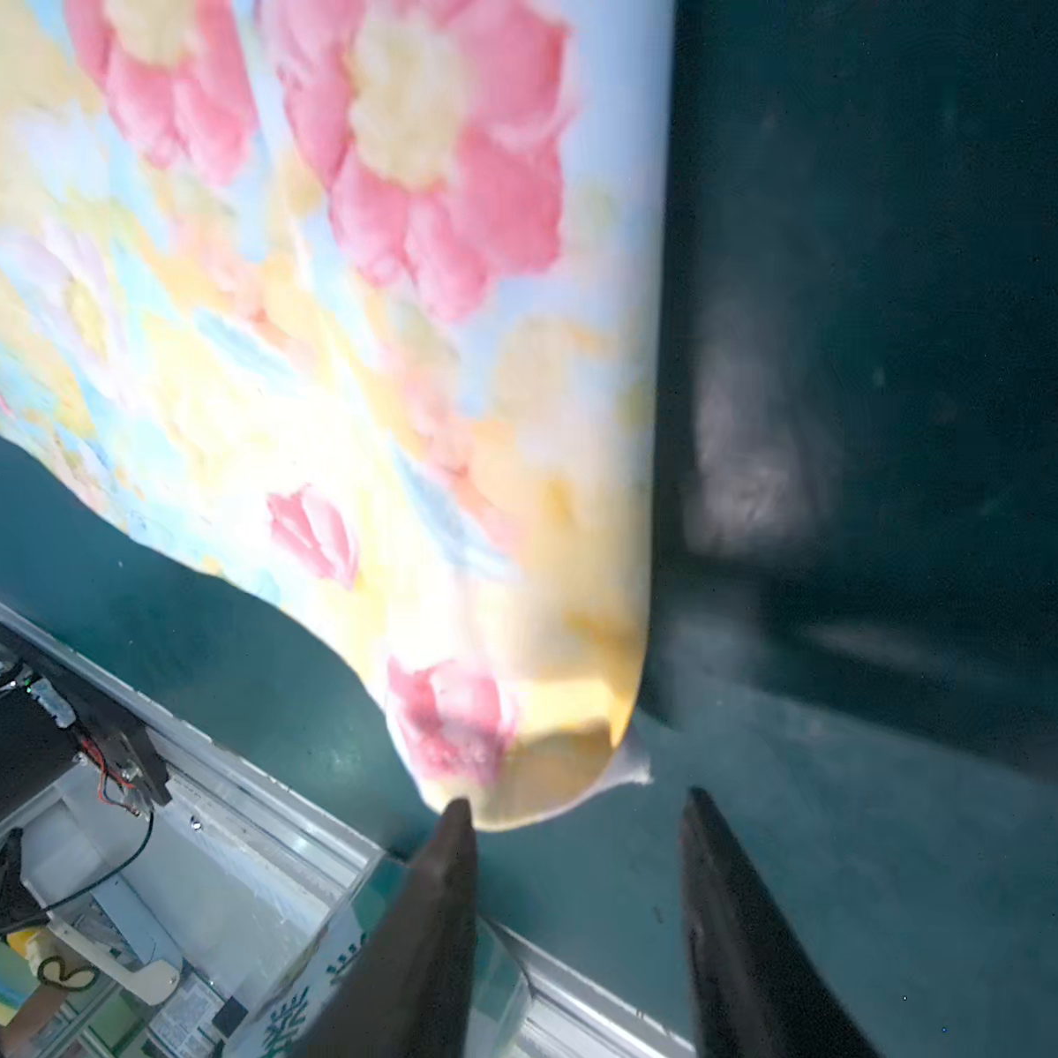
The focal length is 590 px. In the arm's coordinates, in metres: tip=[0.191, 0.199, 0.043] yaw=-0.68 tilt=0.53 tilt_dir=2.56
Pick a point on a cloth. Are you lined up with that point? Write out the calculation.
Cloth: at (258, 248)
Where the gripper would land: (611, 736)
Error right in the picture ≈ -0.070 m
Error up in the picture ≈ 0.075 m
Picture right, in the arm's axes = (cos(yaw), sin(yaw)) = (cos(-0.68), sin(-0.68)) = (0.778, -0.629)
Picture up, in the arm's axes = (-sin(yaw), cos(yaw)) = (0.629, 0.778)
Move = error right · picture right + error up · picture up = -0.070 · (0.778, -0.629) + 0.075 · (0.629, 0.778) = (-0.007, 0.102) m
Target = tip + move = (0.191, 0.199) + (-0.007, 0.102) = (0.184, 0.301) m
Distance to move = √((-0.007)² + 0.102²) = 0.102 m
Lined up (within 0.02 m)? 0.102 ≥ 0.02, so no
